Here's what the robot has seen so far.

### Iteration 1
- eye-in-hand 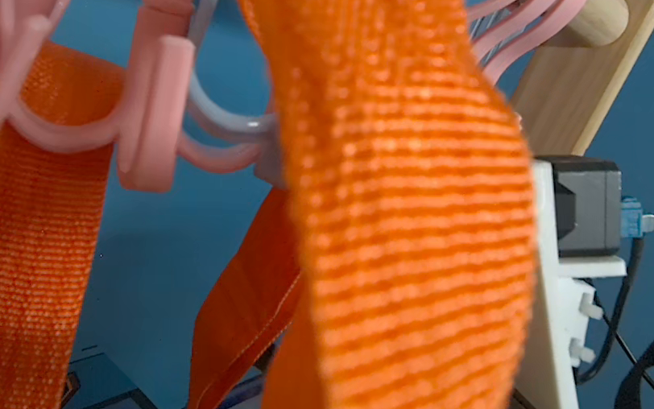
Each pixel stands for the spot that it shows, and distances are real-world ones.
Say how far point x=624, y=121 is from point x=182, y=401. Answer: 23.7 inches.

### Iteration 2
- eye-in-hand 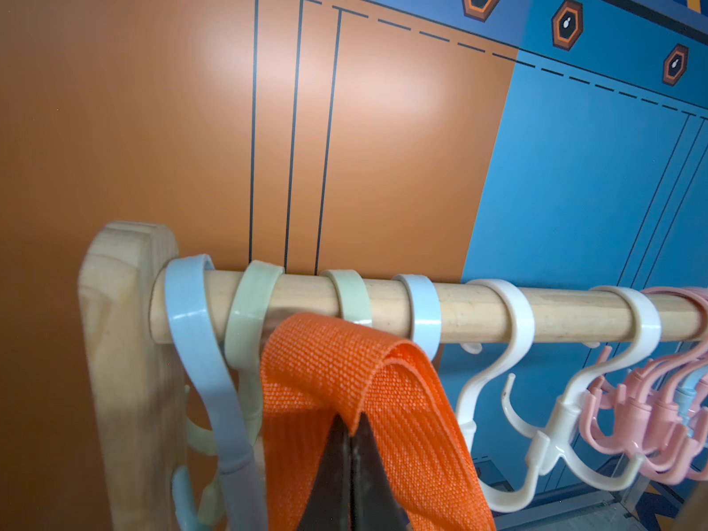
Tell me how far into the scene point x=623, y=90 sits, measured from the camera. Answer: 15.0 inches.
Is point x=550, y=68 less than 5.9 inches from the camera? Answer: No.
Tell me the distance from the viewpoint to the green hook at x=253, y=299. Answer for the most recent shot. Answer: 4.6 inches.
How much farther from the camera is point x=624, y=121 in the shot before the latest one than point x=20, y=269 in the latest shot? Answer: 14.6 inches.
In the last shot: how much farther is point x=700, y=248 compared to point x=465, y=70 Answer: 8.8 inches.
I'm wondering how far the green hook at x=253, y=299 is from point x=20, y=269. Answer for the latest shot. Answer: 12.0 inches.
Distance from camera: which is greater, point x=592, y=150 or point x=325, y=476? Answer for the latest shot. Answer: Point x=592, y=150.
